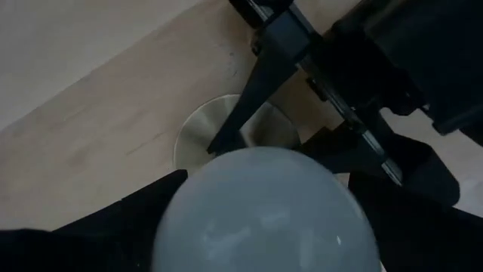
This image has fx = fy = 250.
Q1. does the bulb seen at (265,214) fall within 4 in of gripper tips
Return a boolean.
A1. True

